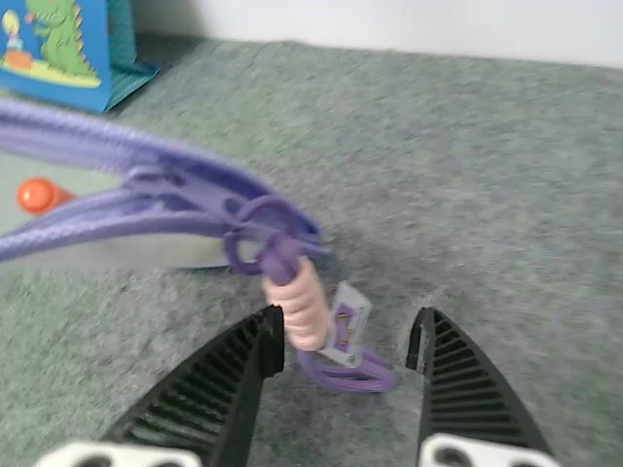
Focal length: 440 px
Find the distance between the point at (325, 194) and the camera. 0.320 metres
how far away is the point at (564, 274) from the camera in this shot 0.251 metres
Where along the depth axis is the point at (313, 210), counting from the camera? 0.313 metres
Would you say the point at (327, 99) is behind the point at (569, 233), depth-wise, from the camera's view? yes
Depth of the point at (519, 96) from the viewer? 0.345 metres
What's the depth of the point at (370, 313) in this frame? 0.257 metres
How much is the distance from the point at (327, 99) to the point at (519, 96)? 0.156 metres
